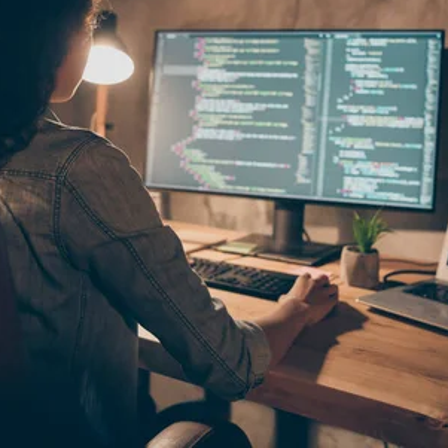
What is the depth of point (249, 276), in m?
1.255
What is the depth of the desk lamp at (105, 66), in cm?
167.5
